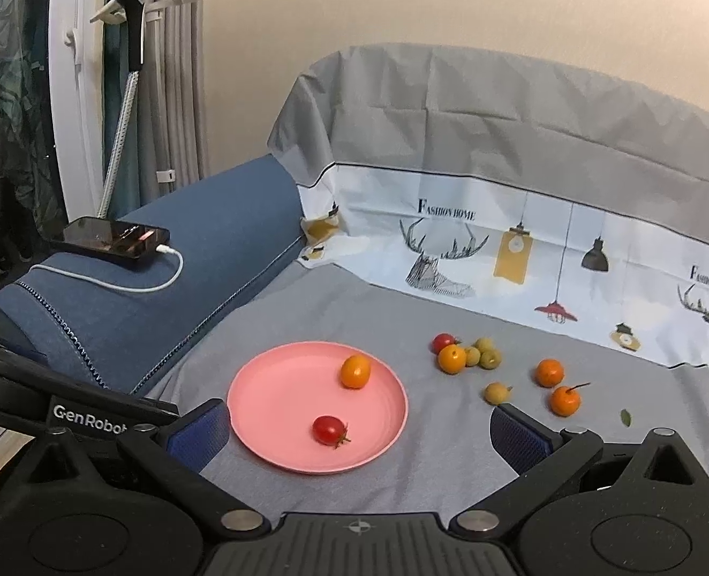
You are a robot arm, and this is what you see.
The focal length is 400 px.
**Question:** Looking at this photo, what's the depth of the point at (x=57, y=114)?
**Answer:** About 0.824 m.

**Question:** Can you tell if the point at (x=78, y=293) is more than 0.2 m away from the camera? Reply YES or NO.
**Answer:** YES.

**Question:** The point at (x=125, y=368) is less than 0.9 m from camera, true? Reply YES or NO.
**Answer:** YES.

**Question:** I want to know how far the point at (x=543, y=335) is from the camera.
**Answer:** About 0.578 m.

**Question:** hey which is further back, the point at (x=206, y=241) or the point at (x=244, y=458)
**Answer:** The point at (x=206, y=241).

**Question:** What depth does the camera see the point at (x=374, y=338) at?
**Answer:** About 0.565 m.

